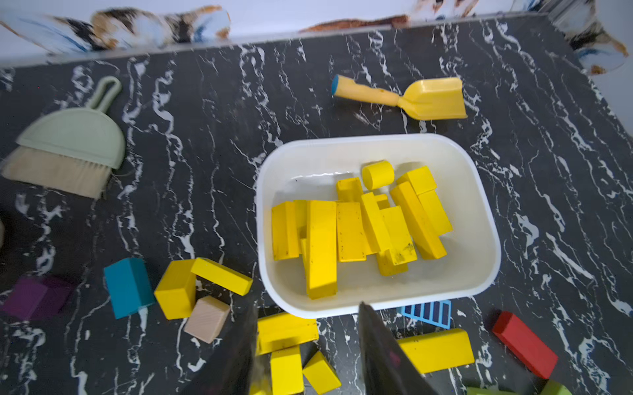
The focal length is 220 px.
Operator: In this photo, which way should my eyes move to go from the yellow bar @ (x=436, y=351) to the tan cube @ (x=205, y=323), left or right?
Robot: left
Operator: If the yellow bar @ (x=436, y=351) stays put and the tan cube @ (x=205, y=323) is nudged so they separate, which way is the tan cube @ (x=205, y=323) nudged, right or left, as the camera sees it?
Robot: left
